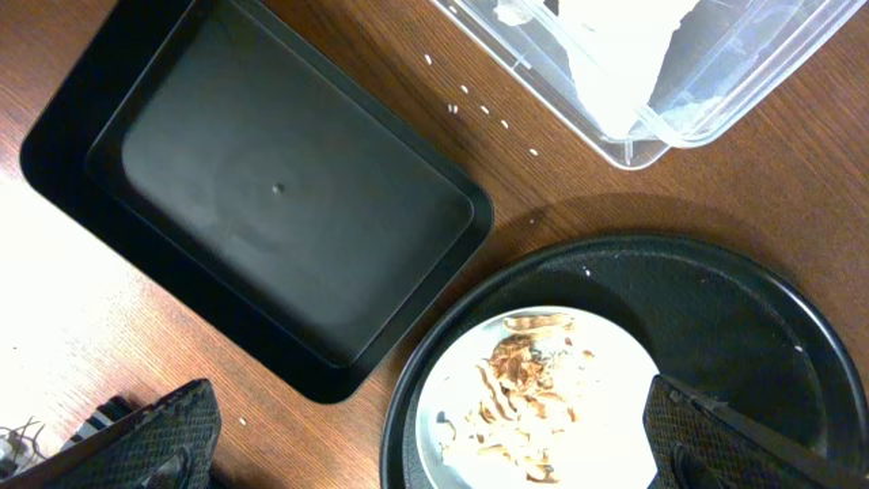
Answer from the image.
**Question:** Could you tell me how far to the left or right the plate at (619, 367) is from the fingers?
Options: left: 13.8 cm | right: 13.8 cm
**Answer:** right: 13.8 cm

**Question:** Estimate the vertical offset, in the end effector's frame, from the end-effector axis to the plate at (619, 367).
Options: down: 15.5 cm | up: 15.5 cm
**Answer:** down: 15.5 cm

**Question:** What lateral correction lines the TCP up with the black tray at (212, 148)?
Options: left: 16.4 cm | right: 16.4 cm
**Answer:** left: 16.4 cm

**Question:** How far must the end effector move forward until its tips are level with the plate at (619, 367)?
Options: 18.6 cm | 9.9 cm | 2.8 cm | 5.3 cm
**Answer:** 18.6 cm

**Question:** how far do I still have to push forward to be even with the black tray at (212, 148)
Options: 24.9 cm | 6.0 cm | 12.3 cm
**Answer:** 24.9 cm

